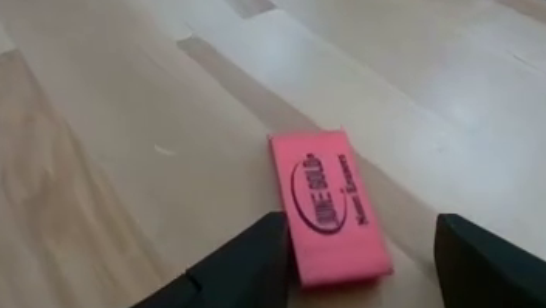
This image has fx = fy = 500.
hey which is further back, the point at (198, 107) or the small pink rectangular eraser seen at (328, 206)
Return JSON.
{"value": "point at (198, 107)"}
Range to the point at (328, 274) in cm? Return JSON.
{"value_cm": 10.1}
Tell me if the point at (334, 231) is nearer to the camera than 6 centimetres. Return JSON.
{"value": false}
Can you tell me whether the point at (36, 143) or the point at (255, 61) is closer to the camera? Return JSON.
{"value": "point at (36, 143)"}
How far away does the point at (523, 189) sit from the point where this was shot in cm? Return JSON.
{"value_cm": 12.5}
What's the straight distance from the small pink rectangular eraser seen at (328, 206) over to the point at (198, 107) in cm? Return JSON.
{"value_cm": 5.6}
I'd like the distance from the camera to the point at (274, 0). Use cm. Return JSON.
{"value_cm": 19.5}
